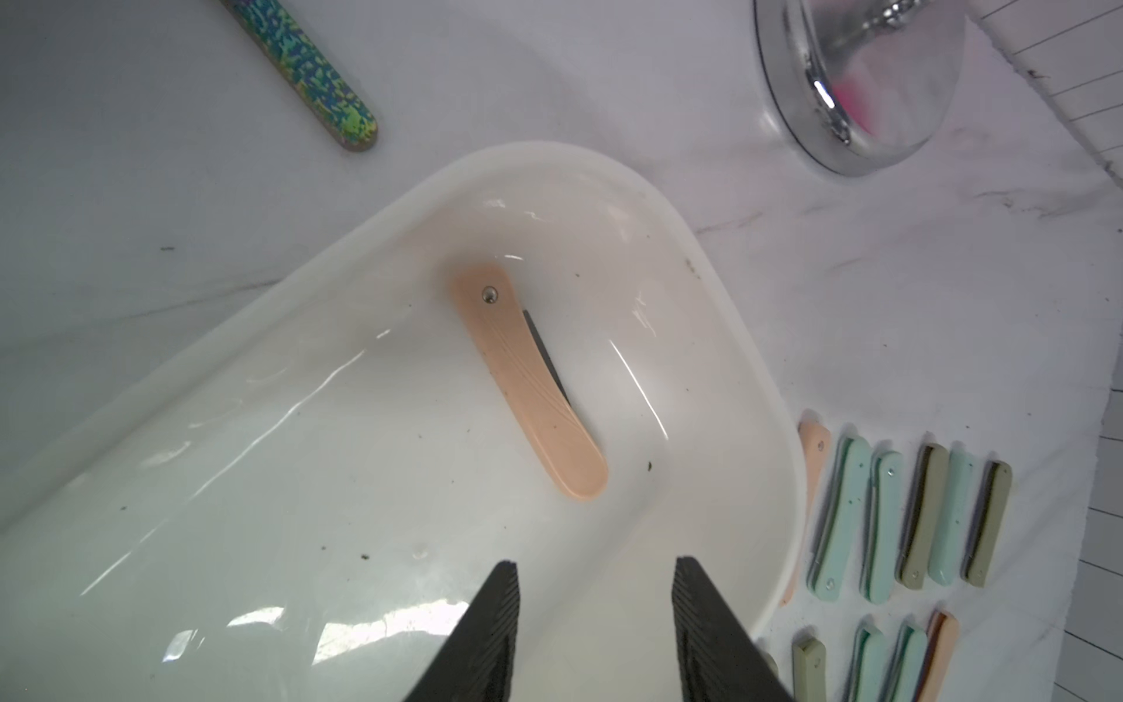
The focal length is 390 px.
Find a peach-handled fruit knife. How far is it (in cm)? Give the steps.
Pixel: (527, 384)
Edge pixels: (466, 264), (591, 499)
Span in the image = √((591 − 466)² + (499 − 264)²) = 266 px
Physical span ≈ 10.4 cm
Depth = focal length × physical span ÷ span in the image = 390 × 10.4 ÷ 266 = 15.2 cm
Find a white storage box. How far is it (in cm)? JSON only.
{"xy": [273, 487], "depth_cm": 12.5}
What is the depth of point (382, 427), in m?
0.138
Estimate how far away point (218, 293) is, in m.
0.118
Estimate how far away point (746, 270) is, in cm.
20.8
